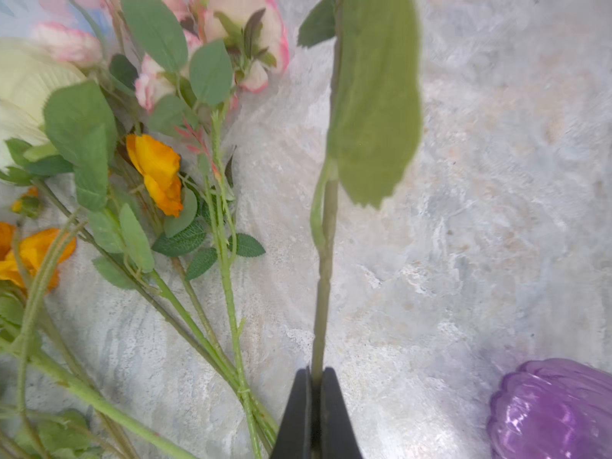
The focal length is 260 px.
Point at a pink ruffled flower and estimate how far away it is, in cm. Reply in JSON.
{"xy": [71, 45], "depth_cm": 20.7}
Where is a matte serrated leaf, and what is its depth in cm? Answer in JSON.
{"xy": [206, 257], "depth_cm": 21.5}
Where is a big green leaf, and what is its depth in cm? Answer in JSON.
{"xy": [155, 27], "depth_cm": 16.9}
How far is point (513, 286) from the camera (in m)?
0.220
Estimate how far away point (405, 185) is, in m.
0.236
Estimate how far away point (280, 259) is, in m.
0.226
